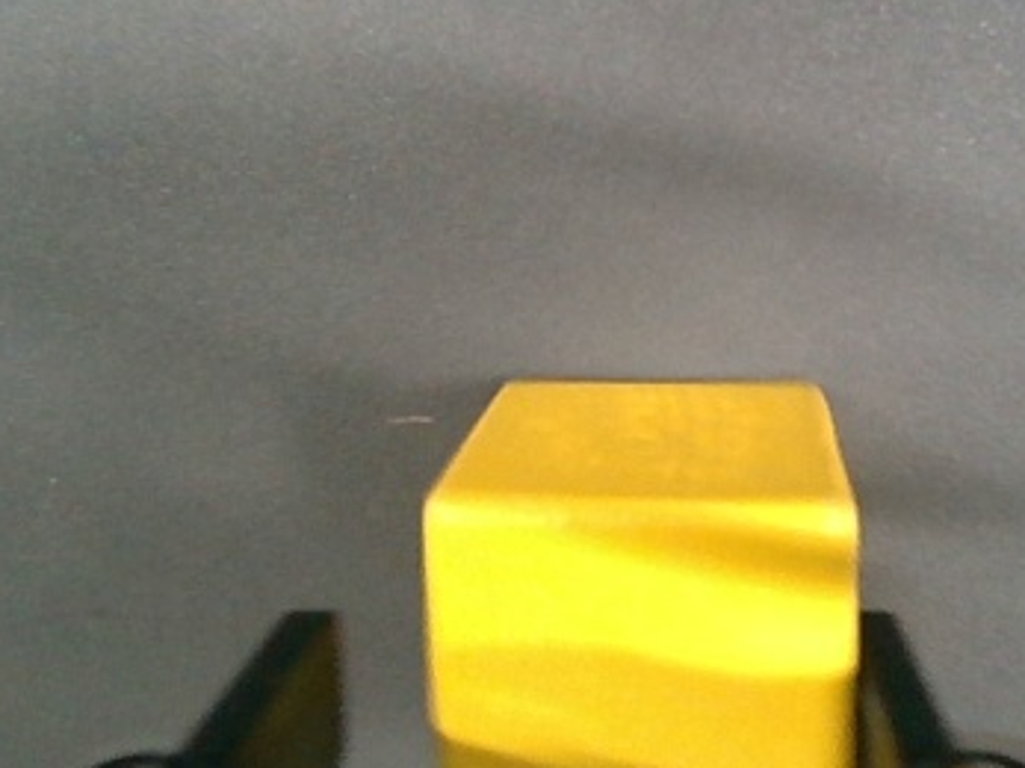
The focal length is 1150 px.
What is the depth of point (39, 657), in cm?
18.7
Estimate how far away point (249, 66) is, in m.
0.172
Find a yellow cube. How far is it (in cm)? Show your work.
Position in the image: (642, 547)
Opposite edges: (430, 631), (856, 637)
Apparent size = √((856 − 430)² + (637 − 631)²) = 426 px
Real size ≈ 4.8 cm
Distance = focal length × real size ÷ apparent size = 1150 × 4.8 ÷ 426 = 13.0 cm
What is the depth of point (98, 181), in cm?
17.4
